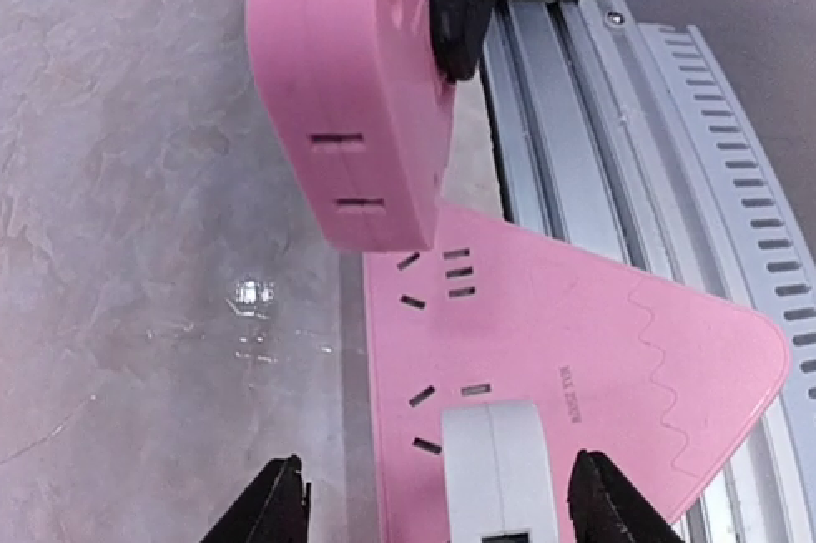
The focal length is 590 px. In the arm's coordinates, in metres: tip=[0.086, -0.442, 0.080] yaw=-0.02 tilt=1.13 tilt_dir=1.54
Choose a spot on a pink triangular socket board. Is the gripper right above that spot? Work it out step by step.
Pink triangular socket board: pixel (650, 372)
Going straight down, the gripper lands at: (436, 481)
Error right in the image ≈ 0.054 m
Error up in the image ≈ 0.030 m
Image right, in the arm's axes = (cos(yaw), sin(yaw)) = (cos(-0.02), sin(-0.02)) = (1.000, -0.020)
Image up, in the arm's axes = (-sin(yaw), cos(yaw)) = (0.020, 1.000)
Move = error right × image right + error up × image up = 0.054 × (1.000, -0.020) + 0.030 × (0.020, 1.000) = (0.055, 0.029) m
Target = tip + move = (0.086, -0.442) + (0.055, 0.029) = (0.141, -0.413) m
Distance to move = √(0.055² + 0.029²) = 0.062 m
Lined up (within 0.02 m)? 0.062 ≥ 0.02, so no
